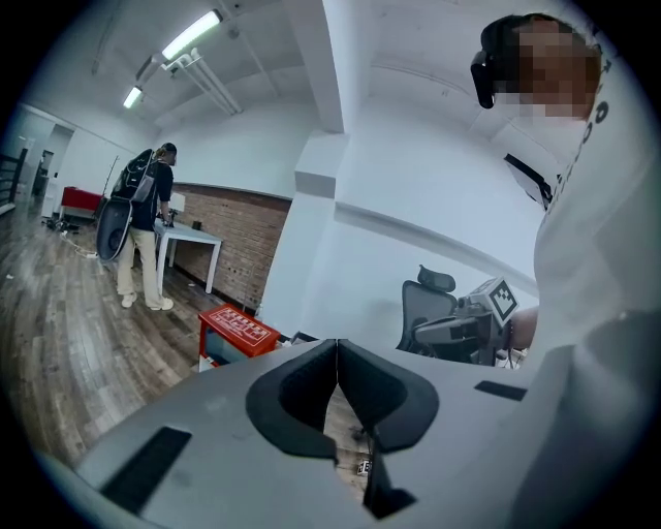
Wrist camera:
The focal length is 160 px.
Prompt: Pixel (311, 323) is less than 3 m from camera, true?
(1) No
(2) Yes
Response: 2

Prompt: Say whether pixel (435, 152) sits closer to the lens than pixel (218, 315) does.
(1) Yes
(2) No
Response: 2

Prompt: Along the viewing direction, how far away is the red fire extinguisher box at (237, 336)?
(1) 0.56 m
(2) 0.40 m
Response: 1

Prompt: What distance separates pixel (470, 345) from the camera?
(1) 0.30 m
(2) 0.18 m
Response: 2

